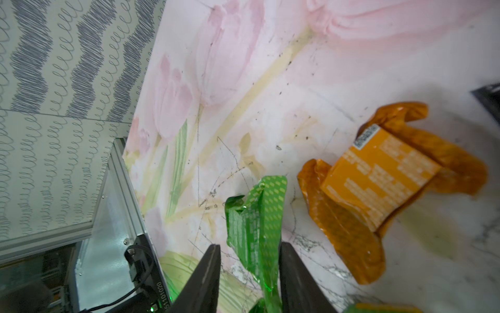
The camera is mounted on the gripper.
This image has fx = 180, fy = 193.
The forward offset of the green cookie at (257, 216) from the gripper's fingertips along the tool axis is 2.1 cm.
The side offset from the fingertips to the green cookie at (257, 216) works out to 0.6 cm right.
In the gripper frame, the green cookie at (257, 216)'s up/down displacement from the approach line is 0.4 cm up.
